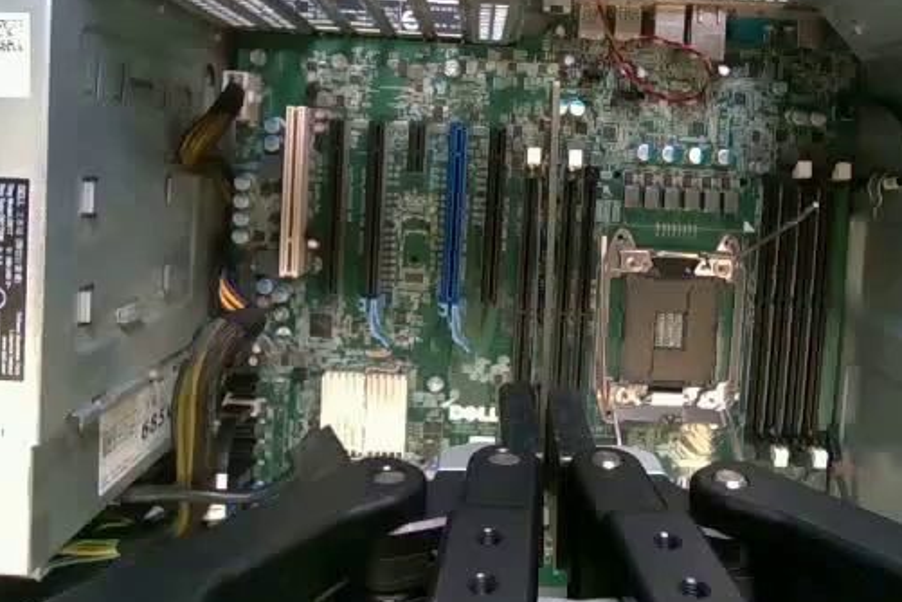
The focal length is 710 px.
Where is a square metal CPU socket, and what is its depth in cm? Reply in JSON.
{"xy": [670, 310], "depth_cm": 36.8}
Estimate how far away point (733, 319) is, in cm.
36.9
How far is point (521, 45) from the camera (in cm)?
36.2
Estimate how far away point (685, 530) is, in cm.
8.5
